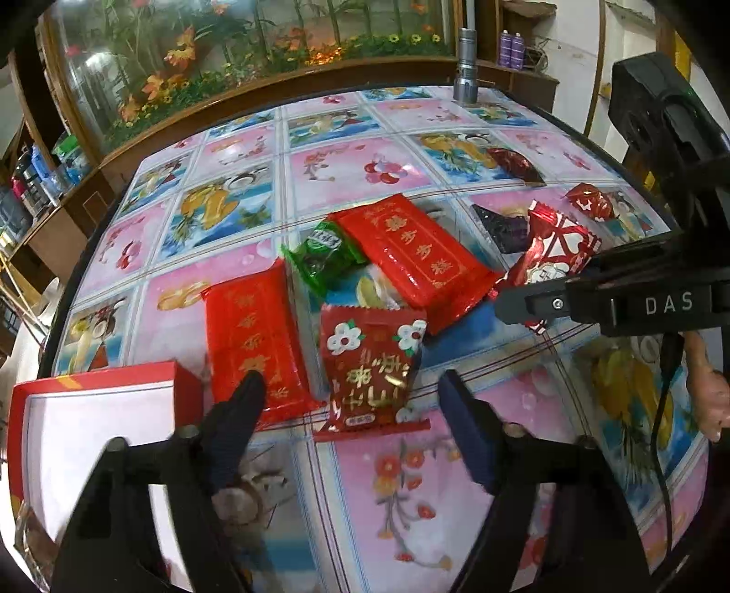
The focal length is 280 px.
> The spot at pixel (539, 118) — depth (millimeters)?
About 356 mm.
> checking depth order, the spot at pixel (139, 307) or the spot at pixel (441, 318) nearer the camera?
The spot at pixel (441, 318).
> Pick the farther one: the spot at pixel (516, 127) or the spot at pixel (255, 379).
The spot at pixel (516, 127).
